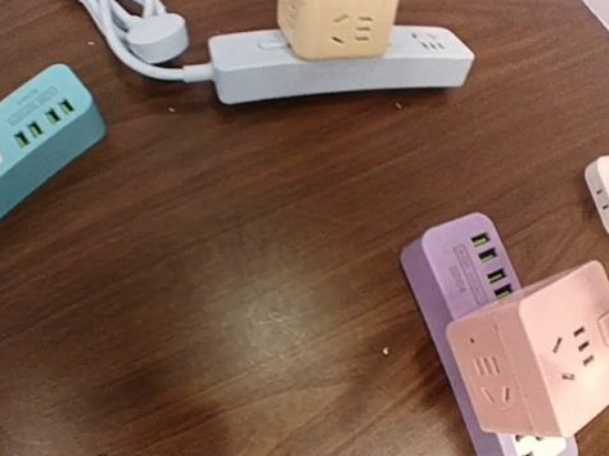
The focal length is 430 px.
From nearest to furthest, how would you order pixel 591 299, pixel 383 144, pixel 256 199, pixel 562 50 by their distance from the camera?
1. pixel 591 299
2. pixel 256 199
3. pixel 383 144
4. pixel 562 50

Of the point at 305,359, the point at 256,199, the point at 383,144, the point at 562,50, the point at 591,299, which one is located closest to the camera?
the point at 591,299

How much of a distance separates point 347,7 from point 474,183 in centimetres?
14.0

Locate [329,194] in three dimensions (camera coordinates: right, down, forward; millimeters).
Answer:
(15, -19, 252)

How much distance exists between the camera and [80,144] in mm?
230

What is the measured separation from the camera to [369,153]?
10.50 inches

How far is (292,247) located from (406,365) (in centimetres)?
9.1

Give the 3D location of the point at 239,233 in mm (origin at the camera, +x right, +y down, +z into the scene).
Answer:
(-35, 3, 235)

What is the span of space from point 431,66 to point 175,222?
7.40 inches

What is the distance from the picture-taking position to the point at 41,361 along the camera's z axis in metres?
0.193

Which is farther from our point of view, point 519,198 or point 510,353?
point 519,198

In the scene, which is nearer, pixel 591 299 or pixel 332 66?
pixel 591 299

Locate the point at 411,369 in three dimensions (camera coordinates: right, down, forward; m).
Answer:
(0.059, 0.077, 0.223)

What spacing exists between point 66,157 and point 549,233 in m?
0.317

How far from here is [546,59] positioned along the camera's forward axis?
34.0cm

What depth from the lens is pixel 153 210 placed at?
232mm

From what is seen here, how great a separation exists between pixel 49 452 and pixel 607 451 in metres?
0.351

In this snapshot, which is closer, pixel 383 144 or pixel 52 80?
pixel 52 80

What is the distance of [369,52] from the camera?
0.238 metres

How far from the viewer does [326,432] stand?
8.06 inches

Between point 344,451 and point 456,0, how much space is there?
0.374 metres

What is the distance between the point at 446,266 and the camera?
0.216 m

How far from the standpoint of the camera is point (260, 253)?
233 mm
